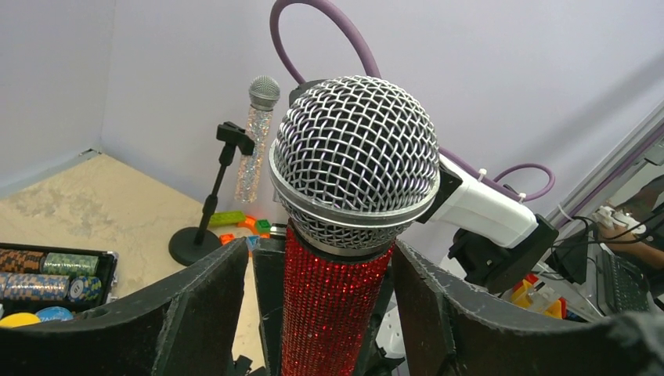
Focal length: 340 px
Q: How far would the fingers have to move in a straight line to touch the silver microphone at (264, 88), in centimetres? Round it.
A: 44 centimetres
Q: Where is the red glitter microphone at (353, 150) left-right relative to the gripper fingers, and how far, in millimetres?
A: Right 12 millimetres
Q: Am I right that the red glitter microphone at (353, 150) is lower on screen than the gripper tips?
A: No
